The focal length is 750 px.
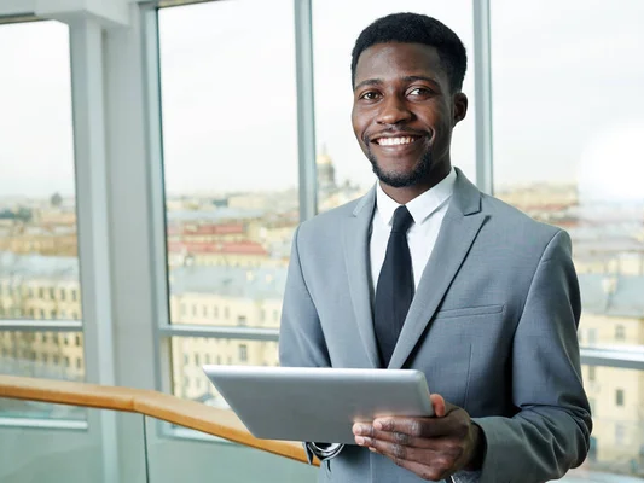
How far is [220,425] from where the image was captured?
2.21 metres

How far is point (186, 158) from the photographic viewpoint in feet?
17.5

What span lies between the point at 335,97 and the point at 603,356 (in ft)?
7.37

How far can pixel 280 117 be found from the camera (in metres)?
5.02

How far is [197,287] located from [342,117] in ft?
5.37

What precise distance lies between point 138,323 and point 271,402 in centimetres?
457

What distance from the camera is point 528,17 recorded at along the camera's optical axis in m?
4.24

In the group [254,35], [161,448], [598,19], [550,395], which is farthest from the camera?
[254,35]

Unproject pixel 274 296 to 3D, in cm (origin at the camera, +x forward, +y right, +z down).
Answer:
(522, -33, 38)

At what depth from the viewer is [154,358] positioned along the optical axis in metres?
5.45

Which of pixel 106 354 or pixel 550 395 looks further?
pixel 106 354

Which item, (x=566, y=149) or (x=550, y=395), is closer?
(x=550, y=395)

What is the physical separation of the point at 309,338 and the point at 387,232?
0.77ft

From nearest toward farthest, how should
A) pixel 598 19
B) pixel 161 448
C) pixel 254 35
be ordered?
pixel 161 448
pixel 598 19
pixel 254 35

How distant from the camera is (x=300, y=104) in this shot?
15.9ft

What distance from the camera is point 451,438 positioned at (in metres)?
1.02

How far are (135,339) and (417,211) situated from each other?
14.8 ft

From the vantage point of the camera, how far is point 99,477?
260 centimetres

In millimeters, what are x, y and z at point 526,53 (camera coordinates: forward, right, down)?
(4271, 1156, -1064)

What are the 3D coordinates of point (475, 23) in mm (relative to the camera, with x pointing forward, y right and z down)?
(4299, 874, -1243)

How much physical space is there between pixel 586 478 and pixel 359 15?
9.95ft

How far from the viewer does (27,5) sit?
5110 millimetres

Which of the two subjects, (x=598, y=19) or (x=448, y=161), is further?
(x=598, y=19)
